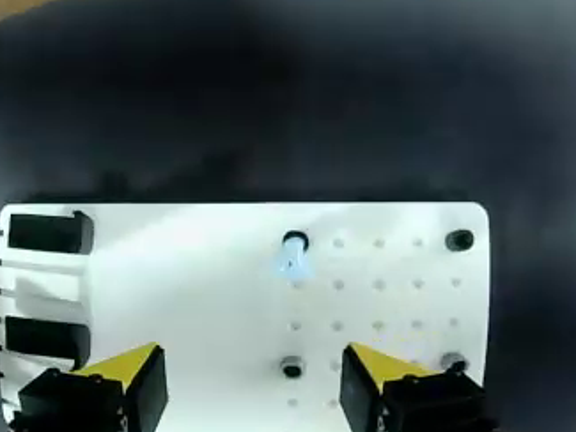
The distance from the camera to the white board near (183, 284) comes out to 184 mm.
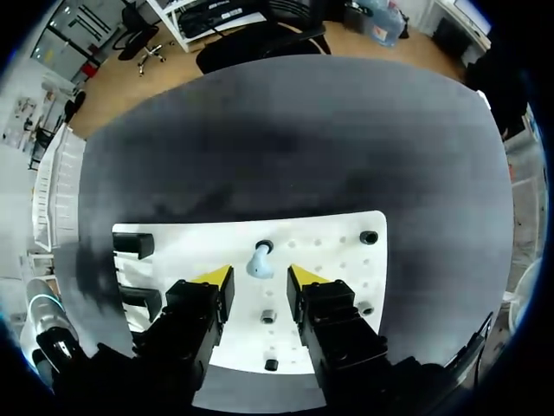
The distance from the camera to the small rounded pale-blue earbud near (258, 262) comes out to 109 mm.
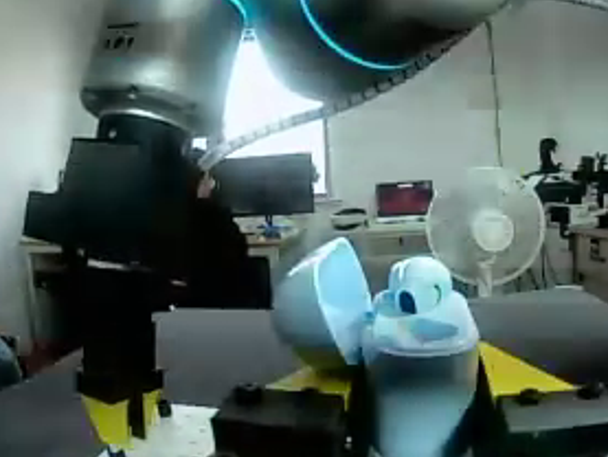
The distance from the camera to the blue case near (418, 335) comes out to 106 mm.
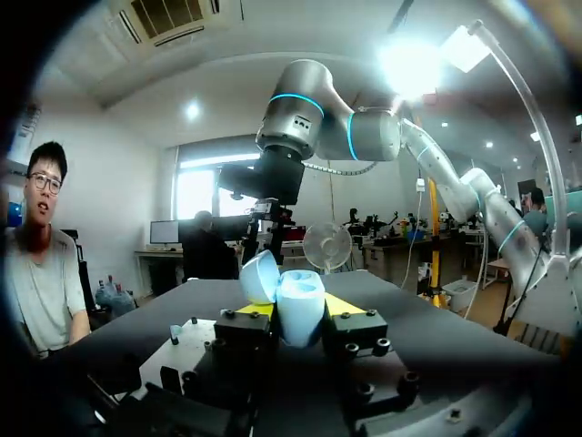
The distance from the camera to the case near (301, 307) comes out to 100 mm.
